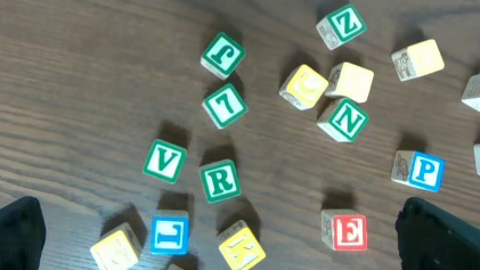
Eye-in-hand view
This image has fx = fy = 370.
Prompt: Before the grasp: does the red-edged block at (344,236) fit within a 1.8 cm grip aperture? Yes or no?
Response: No.

